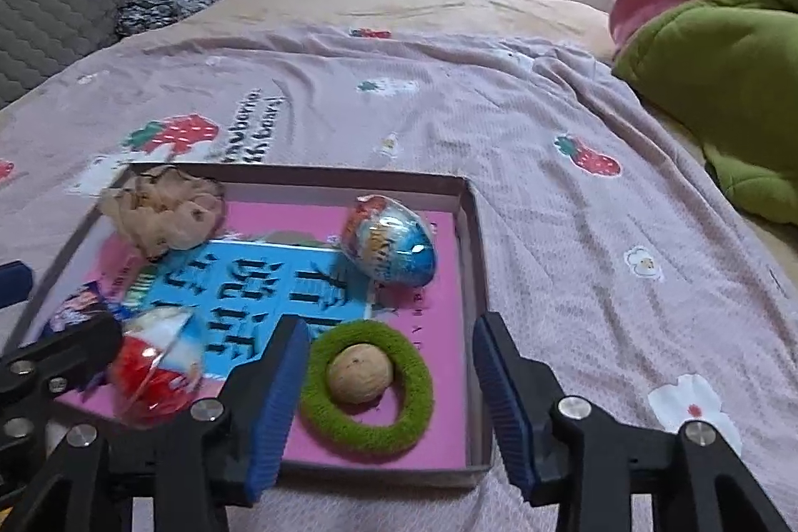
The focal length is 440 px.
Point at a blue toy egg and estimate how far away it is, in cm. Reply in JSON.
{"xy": [388, 243], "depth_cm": 26.3}
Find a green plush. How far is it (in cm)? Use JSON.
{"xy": [324, 417], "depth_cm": 19.9}
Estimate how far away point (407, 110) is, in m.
0.491
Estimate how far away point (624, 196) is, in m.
0.376
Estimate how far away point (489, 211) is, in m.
0.359
